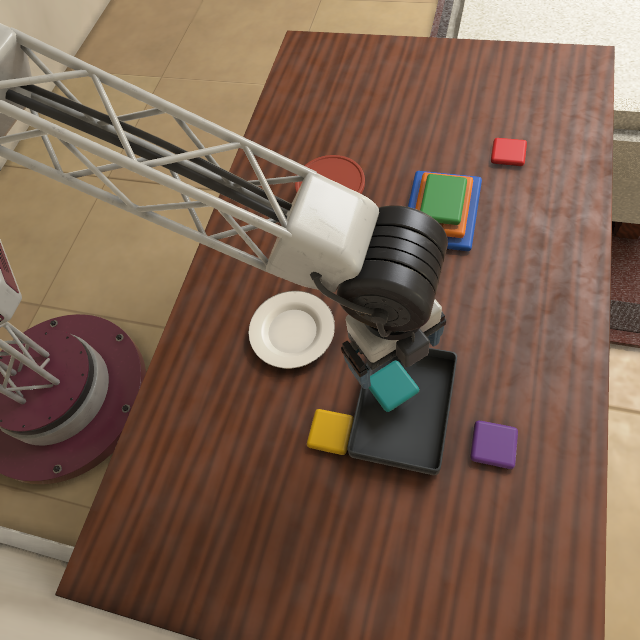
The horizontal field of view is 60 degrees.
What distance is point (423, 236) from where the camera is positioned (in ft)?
1.664

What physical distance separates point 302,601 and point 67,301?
1.598 meters

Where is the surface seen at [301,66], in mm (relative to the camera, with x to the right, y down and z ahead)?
(-40, -553, 1213)

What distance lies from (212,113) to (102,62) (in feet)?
2.314

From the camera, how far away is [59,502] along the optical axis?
5.392 feet

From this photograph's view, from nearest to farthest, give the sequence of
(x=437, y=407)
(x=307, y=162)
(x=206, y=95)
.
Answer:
(x=437, y=407)
(x=307, y=162)
(x=206, y=95)

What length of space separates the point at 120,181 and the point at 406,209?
198.3cm

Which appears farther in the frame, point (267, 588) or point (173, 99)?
point (173, 99)

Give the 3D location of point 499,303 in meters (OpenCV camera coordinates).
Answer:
(0.286, -0.026, 0.887)

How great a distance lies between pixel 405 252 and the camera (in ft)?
1.626

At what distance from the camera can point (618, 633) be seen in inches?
52.30

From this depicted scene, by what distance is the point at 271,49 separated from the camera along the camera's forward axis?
8.222 ft

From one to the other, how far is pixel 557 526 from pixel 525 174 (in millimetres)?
602

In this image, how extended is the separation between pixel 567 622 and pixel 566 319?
16.53 inches

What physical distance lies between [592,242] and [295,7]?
225.2 cm

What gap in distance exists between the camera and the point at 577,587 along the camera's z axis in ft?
2.268

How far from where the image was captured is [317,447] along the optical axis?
2.632 feet

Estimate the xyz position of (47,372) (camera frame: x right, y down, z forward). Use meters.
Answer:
(-0.782, 0.151, 1.596)

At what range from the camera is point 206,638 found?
0.714m

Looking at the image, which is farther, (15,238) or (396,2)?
(396,2)

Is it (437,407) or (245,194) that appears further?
(437,407)

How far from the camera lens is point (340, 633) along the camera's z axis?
699 mm

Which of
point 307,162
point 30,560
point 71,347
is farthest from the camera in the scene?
point 71,347
